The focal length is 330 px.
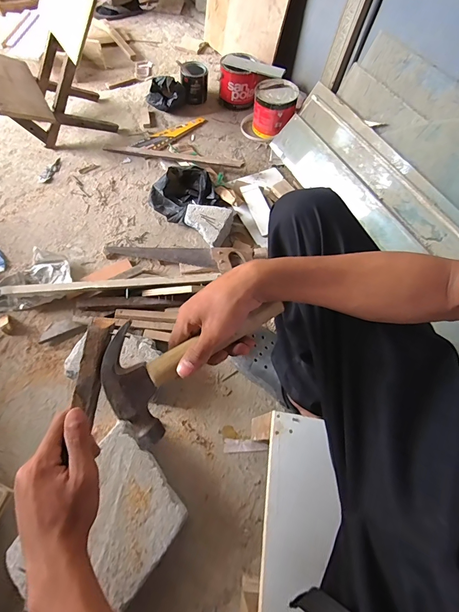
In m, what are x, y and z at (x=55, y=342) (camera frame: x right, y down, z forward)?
(-0.411, 0.067, 0.804)

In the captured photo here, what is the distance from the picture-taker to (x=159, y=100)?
41.28 inches

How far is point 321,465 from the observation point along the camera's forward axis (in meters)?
0.553

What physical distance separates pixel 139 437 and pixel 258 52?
132.2 cm

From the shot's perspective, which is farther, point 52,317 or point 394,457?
point 52,317

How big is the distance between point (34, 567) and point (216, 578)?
17.67 inches

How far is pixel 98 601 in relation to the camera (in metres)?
0.338

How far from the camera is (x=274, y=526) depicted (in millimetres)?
528

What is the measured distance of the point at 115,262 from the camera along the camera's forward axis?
0.886 meters

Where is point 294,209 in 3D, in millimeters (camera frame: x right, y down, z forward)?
(87, -136, 423)

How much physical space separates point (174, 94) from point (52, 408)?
1015 millimetres

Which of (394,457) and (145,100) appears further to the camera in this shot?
(145,100)

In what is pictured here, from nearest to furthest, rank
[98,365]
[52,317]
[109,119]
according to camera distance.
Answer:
[98,365] < [52,317] < [109,119]

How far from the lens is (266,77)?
1.033 m

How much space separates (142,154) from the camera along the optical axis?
1008 millimetres

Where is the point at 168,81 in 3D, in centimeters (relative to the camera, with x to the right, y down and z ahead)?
(-22.9, -83.5, 103.9)

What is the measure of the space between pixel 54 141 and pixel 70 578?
109.6 centimetres

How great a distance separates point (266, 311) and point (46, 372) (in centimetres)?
61.9

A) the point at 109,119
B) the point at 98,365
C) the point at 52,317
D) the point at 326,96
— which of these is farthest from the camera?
the point at 109,119

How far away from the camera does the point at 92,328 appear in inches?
14.21

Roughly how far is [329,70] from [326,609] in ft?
3.917

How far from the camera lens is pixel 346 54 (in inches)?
32.94

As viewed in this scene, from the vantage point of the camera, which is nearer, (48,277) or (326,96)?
(48,277)
